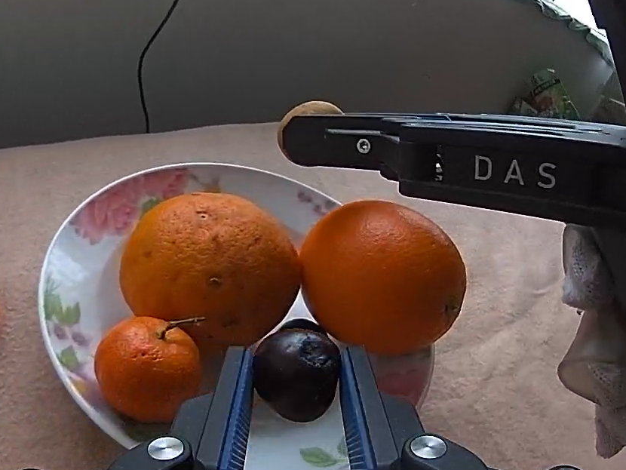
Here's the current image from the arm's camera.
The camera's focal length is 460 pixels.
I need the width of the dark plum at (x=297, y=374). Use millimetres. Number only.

24

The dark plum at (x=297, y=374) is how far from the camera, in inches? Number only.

4.3

